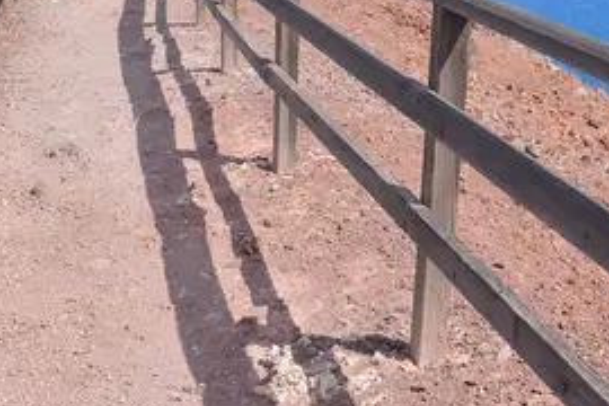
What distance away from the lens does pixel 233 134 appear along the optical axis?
757 centimetres

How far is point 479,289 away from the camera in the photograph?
146 inches

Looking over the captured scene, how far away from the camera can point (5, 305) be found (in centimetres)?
530

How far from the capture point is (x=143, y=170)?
7054 mm

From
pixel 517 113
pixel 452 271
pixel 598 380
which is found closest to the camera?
pixel 598 380

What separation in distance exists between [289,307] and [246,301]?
0.20 m

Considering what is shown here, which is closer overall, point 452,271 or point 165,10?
point 452,271

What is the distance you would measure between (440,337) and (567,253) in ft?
4.99

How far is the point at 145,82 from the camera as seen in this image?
29.7 ft

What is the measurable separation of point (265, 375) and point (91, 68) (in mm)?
5431

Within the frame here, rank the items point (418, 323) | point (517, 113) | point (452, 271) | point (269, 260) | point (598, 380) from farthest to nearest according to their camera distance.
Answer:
point (517, 113)
point (269, 260)
point (418, 323)
point (452, 271)
point (598, 380)

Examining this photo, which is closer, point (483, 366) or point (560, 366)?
point (560, 366)

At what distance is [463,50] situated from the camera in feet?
13.4

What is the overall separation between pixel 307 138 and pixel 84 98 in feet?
6.80

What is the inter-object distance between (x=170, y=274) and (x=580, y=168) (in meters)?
3.67

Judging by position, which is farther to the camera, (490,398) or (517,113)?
(517,113)

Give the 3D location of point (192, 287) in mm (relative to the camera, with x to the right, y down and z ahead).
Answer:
(-471, 356, 5499)

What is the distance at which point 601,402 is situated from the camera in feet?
9.69

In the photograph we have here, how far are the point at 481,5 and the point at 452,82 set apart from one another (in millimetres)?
461

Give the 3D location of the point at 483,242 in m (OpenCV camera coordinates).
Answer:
(0.79, 0.17, 5.87)

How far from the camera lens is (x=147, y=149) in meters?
7.43

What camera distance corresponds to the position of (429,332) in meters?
4.61

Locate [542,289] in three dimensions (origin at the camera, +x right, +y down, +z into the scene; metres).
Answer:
(0.96, 0.35, 5.37)
